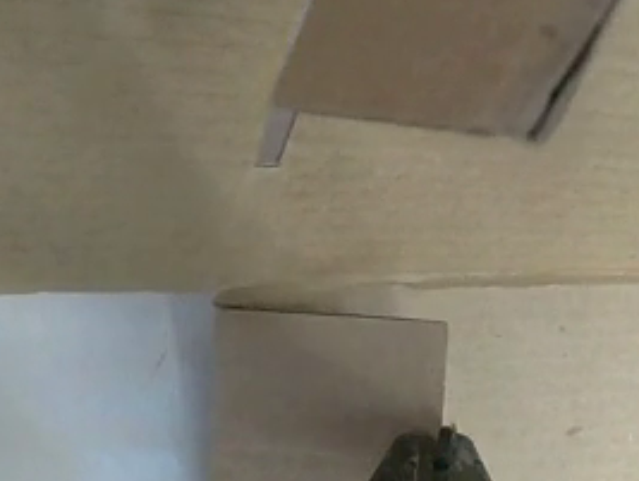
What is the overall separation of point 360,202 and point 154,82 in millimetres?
42

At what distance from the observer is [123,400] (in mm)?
154

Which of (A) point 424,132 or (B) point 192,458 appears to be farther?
(B) point 192,458

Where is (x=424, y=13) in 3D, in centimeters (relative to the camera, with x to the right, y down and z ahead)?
(1.3, -2.7, 11.4)

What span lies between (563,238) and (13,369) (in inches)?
3.73

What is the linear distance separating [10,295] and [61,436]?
0.077 ft

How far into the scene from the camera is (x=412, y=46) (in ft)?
0.389

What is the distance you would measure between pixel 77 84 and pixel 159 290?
0.150 feet

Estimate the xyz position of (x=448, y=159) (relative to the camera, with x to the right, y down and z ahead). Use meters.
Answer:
(0.020, -0.012, 0.142)

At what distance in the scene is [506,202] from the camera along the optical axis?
0.153 meters

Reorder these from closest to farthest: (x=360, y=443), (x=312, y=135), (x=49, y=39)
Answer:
(x=49, y=39), (x=312, y=135), (x=360, y=443)

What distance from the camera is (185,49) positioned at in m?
0.113

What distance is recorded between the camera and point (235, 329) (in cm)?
15.6

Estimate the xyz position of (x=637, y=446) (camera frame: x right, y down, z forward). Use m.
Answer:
(0.067, 0.043, 0.189)

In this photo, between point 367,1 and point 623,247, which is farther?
point 623,247

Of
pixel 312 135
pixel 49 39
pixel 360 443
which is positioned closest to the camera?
pixel 49 39

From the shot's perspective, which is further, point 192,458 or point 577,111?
point 192,458

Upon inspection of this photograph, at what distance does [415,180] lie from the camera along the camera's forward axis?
0.475 feet

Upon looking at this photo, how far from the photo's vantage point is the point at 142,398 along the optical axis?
0.155m

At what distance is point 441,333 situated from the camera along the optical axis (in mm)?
154

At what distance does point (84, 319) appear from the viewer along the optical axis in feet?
0.498

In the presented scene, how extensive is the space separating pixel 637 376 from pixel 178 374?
94 mm

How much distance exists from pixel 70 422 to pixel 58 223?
0.036 m
